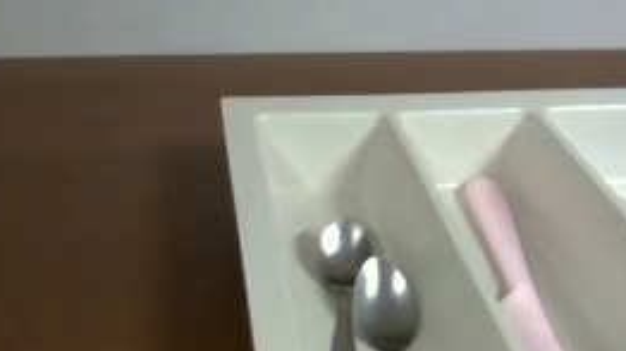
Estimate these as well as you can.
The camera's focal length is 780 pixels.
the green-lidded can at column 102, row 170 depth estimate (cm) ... Not in frame.
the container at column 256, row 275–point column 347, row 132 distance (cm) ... 14.8
